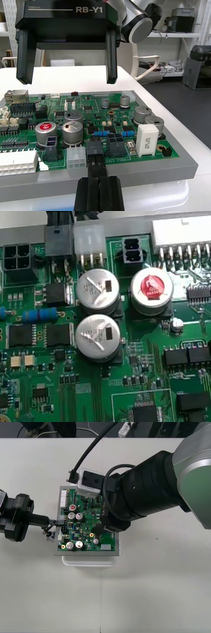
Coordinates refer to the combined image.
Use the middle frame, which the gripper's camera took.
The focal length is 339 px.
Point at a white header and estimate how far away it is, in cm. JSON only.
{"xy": [91, 240], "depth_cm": 15.2}
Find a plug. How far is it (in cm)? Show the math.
Position in the image: (57, 240)
Endpoints: (45, 242), (73, 239)
Apparent size = √((73 - 45)² + (242 - 239)²) = 28 px
True size ≈ 1.2 cm
Distance = focal length · true size / apparent size = 339 · 1.2 / 28 = 14.5 cm
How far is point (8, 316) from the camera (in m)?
0.151
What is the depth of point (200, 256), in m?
0.158
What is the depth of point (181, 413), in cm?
13.8
